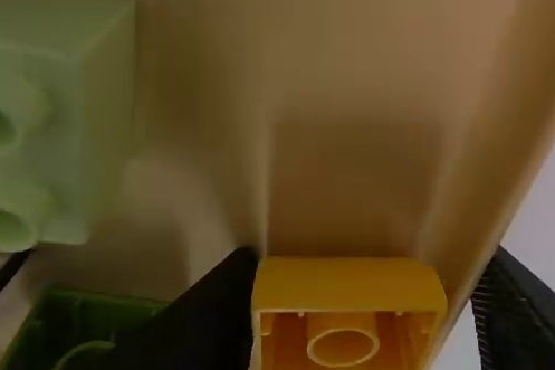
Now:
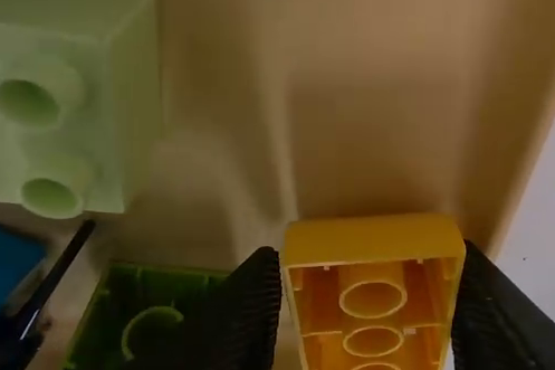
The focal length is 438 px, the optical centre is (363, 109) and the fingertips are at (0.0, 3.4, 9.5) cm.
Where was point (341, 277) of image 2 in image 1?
[312, 323]
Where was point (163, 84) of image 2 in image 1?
[136, 103]
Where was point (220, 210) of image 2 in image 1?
[182, 240]
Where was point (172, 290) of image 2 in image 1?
[113, 321]
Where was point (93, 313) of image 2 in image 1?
[19, 347]
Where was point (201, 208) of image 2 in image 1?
[161, 236]
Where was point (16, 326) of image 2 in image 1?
out of view
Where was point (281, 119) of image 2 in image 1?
[262, 152]
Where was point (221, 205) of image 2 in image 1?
[185, 234]
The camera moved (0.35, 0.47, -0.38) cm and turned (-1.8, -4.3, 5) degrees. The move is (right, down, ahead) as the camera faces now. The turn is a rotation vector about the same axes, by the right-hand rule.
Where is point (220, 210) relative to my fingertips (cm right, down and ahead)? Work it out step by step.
Same point in image 1: (182, 240)
Lens distortion: small
Without the rotation = (182, 240) rotated by (1.8, 4.3, -5) degrees = (232, 235)
Disparity in y = 235 − 210 = 25 px
Pixels from centre = 235 − 109 = 126 px
Depth = (focal length × move down − pixels from centre × move ahead) / disparity = (438 × 0.47 − 126 × (-0.38)) / 25 = (205.86 − (-47.88)) / 25 = 253.74 / 25 = 10.1 cm
Right of the camera = (x − centre x) × depth / focal length = (220 − 363) × 10.1 / 438 = -3.3 cm
Down from the camera = (y − centre y) × depth / focal length = (210 − 109) × 10.1 / 438 = 2.3 cm
Offset = (right, down, depth) − fingertips = (-3.3, 2.3, 10.1) − (0.0, 3.4, 9.5) = (-3.3, -1.1, 0.6) cm
Between the fingers? maybe
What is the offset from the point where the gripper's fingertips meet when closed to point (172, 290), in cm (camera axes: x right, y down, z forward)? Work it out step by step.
Same point in image 1: (113, 321)
Lens distortion: small
Without the rotation = (113, 321) rotated by (1.8, 4.3, -5) degrees = (176, 315)
Disparity in y = 315 − 290 = 25 px
Pixels from centre = 315 − 109 = 206 px
Depth = (focal length × move down − pixels from centre × move ahead) / disparity = (438 × 0.47 − 206 × (-0.38)) / 25 = (205.86 − (-78.28)) / 25 = 284.14 / 25 = 11.4 cm
Right of the camera = (x − centre x) × depth / focal length = (172 − 363) × 11.4 / 438 = -5.0 cm
Down from the camera = (y − centre y) × depth / focal length = (290 − 109) × 11.4 / 438 = 4.7 cm
Offset = (right, down, depth) − fingertips = (-5.0, 4.7, 11.4) − (0.0, 3.4, 9.5) = (-5.0, 1.3, 1.9) cm
Between the fingers? no
